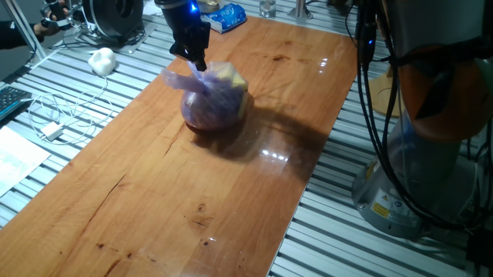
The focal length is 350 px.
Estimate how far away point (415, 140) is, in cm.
54.3
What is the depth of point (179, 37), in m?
0.745
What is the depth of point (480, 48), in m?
0.460
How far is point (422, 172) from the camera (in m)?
0.653
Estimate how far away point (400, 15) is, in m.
0.489
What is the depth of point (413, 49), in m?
0.490
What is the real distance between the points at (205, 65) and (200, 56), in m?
0.023
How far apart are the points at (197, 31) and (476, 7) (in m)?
0.518
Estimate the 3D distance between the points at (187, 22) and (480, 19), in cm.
50.7
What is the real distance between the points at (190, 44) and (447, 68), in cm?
50.8
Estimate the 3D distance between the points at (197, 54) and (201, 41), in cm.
2.9
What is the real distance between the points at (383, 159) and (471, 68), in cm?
27.4
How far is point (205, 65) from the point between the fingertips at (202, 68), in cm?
1.5
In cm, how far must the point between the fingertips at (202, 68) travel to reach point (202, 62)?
1.6
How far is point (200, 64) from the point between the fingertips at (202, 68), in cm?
2.7
